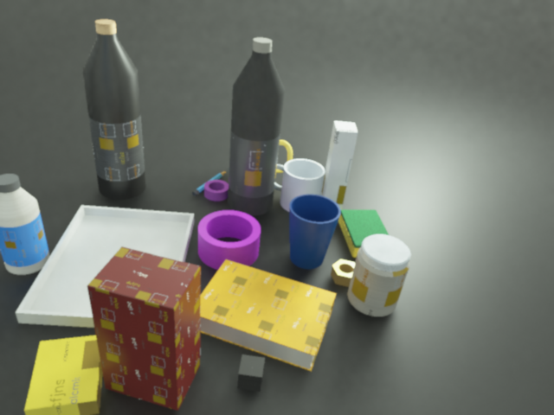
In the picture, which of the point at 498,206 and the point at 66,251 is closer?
the point at 66,251

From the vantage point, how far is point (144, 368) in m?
0.513

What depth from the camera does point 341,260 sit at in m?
0.763

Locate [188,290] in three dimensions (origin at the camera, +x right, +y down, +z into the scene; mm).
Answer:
(-91, 84, 477)

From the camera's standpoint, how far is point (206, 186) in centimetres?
91.4

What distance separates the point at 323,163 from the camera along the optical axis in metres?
1.078

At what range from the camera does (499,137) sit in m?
1.305

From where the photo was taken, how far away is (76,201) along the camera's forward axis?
865 millimetres

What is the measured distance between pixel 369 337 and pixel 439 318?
12.3 cm

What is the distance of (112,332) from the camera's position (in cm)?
49.2

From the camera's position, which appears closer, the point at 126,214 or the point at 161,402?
the point at 161,402

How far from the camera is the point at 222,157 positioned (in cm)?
105.6

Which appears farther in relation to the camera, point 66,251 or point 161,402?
point 66,251

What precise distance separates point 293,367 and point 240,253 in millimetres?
200

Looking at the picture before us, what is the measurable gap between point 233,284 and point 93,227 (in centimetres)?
29.1

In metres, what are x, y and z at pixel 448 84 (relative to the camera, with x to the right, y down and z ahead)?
(0.614, -0.441, 1.668)

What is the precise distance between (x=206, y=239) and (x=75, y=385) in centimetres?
28.0
